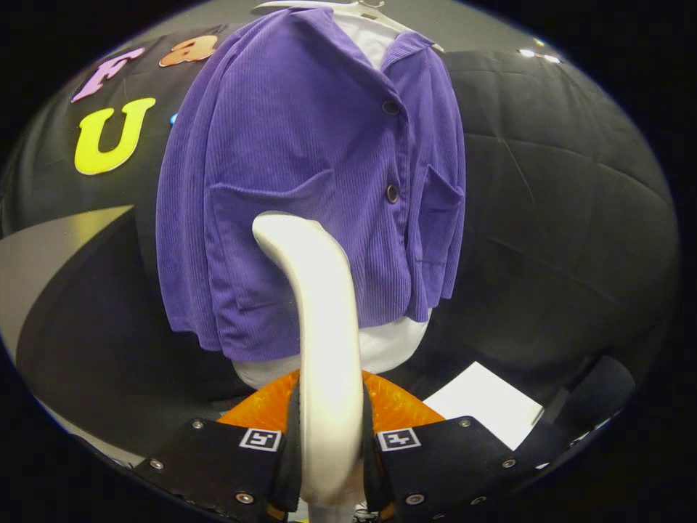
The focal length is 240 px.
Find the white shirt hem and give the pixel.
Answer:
(382,349)

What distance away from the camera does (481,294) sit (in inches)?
26.71

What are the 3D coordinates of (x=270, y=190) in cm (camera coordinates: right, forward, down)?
(-7.0, 20.1, -7.5)

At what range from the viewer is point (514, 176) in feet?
1.74

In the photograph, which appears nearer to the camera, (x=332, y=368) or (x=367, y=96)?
(x=332, y=368)

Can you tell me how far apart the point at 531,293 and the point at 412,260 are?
0.53m

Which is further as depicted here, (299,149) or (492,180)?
(492,180)

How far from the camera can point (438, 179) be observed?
0.26 metres

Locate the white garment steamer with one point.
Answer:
(324,327)

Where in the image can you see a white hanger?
(360, 8)

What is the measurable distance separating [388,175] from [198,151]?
0.639ft

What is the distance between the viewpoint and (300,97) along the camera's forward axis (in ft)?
0.59

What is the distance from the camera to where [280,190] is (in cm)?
20.6

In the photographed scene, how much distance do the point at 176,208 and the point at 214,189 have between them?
0.06 meters

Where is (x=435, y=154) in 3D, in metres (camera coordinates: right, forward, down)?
(0.121, 0.277, -0.166)

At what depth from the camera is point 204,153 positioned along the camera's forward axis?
16.5cm

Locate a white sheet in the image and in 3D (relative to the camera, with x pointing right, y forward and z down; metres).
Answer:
(483, 403), at (0.442, 0.526, 0.500)

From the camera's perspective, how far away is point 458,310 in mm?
753

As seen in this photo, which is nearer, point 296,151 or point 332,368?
point 332,368

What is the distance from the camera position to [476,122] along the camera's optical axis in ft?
1.90

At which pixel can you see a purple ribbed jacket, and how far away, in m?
(309, 181), 0.213 m

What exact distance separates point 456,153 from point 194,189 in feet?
1.12
